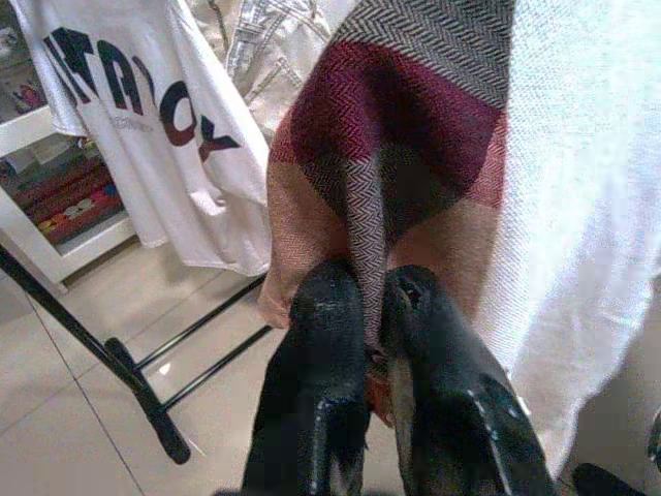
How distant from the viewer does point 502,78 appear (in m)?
0.077

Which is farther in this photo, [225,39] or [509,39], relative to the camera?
[225,39]

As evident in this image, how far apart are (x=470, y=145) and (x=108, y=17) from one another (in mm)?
623

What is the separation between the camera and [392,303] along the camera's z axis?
7.8cm

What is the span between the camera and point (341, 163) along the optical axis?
0.077 m

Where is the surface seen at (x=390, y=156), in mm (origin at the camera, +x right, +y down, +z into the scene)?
(11, -18, 85)

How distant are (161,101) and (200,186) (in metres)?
0.137

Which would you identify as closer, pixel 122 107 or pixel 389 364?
pixel 389 364

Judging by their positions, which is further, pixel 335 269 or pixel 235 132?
pixel 235 132

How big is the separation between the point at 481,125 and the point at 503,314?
4.7cm

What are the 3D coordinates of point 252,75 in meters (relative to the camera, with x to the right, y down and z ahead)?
(-0.124, -0.259, 0.638)

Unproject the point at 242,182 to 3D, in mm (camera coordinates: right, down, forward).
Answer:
(-133, -93, 609)

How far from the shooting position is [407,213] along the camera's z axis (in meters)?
0.098

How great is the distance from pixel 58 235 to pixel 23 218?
164 millimetres

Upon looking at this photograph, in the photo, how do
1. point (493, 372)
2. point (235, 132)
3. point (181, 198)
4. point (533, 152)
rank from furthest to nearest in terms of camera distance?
1. point (181, 198)
2. point (235, 132)
3. point (533, 152)
4. point (493, 372)

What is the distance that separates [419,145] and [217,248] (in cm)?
76.1

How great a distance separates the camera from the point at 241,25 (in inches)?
22.29

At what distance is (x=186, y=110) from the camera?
570 millimetres

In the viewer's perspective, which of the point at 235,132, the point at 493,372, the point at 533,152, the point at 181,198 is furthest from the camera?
the point at 181,198

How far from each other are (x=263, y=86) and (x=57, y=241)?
904mm

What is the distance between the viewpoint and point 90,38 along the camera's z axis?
1.924ft

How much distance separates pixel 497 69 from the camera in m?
0.077

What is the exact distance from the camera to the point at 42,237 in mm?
1095
